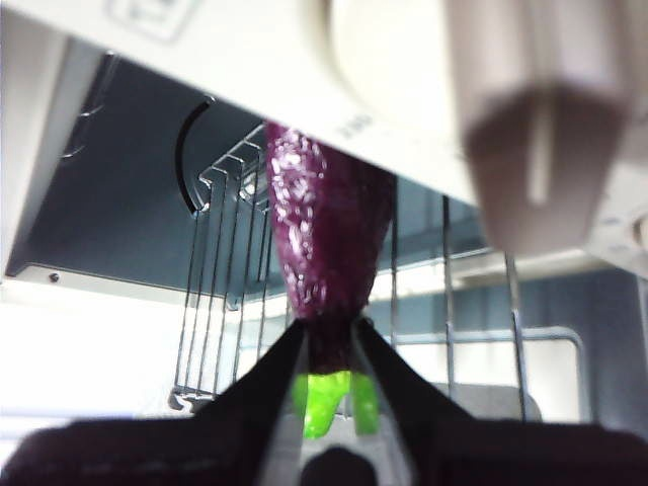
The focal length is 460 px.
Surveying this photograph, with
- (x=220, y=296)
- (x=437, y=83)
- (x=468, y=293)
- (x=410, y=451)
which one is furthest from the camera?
(x=220, y=296)

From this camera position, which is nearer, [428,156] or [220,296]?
[428,156]

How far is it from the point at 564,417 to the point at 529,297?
0.039 m

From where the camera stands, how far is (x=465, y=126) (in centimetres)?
5.3

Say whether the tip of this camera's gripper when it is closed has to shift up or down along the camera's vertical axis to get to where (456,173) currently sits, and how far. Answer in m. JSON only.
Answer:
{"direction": "up", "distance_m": 0.037}

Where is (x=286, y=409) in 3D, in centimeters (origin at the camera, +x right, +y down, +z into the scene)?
(-0.9, 3.3, 9.1)

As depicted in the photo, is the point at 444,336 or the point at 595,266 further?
the point at 444,336

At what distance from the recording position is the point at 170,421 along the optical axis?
0.189 ft

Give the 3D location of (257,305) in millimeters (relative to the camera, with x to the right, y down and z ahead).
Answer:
(-54, 47, 333)

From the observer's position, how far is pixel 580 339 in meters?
0.141

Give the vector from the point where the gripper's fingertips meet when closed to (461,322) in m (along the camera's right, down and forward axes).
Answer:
(0.051, 0.006, 0.045)

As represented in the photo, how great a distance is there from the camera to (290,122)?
6.5cm

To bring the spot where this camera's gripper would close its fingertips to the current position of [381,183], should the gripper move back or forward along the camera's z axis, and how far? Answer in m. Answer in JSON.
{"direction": "back", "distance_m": 0.020}

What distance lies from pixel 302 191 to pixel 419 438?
62mm

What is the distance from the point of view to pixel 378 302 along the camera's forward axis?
0.218m

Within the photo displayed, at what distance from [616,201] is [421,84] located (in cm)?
5.5

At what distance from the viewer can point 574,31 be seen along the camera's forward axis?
1.73 inches

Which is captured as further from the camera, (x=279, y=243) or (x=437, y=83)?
(x=279, y=243)

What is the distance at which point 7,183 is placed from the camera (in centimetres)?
15.6

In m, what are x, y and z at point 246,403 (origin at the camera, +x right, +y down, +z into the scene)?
(-0.016, 0.030, 0.084)

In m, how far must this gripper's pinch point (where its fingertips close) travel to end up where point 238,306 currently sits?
0.229

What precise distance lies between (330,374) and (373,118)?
8.0 cm

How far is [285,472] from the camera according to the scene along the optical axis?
95mm

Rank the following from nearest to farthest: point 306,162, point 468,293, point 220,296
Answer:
point 306,162, point 468,293, point 220,296

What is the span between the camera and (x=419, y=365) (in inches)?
7.59

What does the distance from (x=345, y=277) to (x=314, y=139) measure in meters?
0.035

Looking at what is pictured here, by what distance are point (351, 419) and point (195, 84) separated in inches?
8.29
